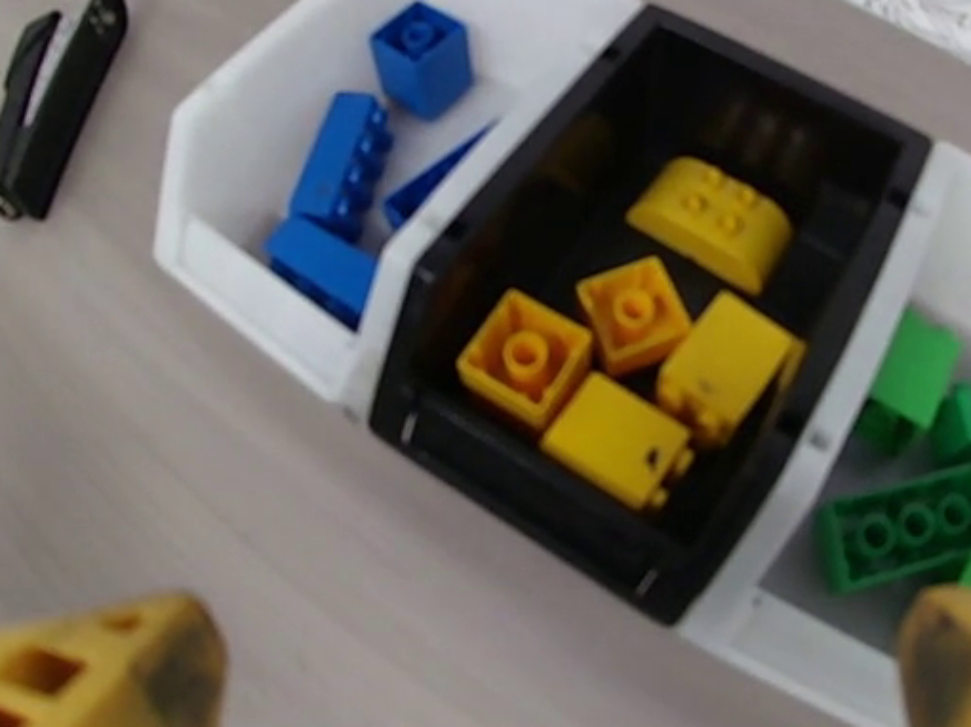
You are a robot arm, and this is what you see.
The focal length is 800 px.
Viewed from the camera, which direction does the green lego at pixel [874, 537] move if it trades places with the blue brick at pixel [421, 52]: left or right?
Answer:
Left.
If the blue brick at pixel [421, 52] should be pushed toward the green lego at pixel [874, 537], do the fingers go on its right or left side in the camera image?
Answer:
Left.
